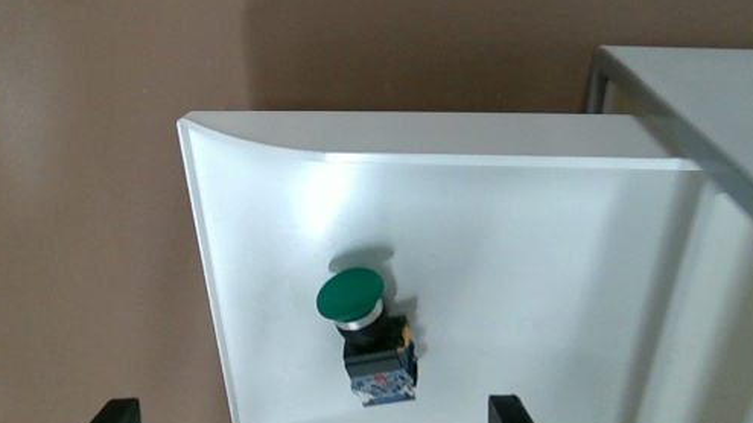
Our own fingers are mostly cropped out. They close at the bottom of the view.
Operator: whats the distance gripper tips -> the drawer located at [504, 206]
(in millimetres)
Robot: 177 mm
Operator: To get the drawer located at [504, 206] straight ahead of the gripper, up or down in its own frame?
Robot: up
